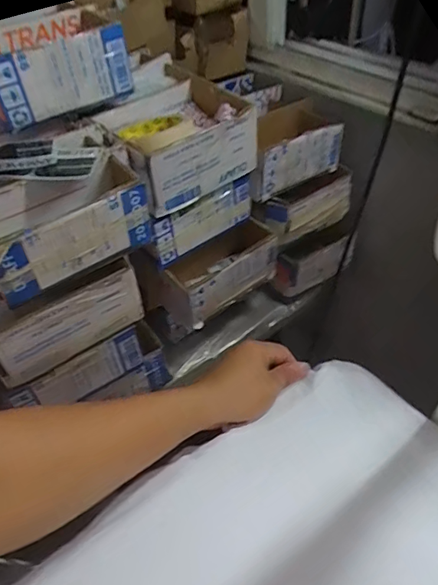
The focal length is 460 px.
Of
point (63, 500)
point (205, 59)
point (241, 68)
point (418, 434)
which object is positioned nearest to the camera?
point (63, 500)

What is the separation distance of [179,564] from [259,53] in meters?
0.73

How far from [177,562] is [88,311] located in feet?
0.76

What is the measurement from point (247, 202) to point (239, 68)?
0.34 meters

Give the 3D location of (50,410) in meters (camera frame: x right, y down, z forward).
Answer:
(-0.126, 0.088, 0.345)

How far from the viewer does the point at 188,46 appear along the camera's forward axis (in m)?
0.70

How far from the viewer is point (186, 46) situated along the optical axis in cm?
69.3

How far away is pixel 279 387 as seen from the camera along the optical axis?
0.46 metres

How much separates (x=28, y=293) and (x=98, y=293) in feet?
0.21

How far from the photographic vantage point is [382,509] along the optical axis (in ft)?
1.22

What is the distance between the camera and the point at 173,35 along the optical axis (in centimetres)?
73.6

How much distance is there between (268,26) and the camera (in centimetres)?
73.4

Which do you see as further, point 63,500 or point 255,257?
point 255,257

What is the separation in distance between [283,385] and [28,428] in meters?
0.24

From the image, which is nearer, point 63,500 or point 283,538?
point 63,500

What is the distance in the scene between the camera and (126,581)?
1.162 feet

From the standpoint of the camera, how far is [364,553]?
1.152 ft

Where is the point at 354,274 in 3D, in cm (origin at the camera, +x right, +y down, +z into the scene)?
(21.3, -2.8, 72.6)

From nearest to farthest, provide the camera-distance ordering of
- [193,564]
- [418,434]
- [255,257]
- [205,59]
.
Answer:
1. [193,564]
2. [418,434]
3. [255,257]
4. [205,59]

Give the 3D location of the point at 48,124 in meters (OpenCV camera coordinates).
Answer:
(-0.172, -0.169, 0.467)

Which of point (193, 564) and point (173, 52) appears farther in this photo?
point (173, 52)

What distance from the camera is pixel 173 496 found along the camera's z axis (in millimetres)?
395

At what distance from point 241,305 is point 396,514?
0.41 meters
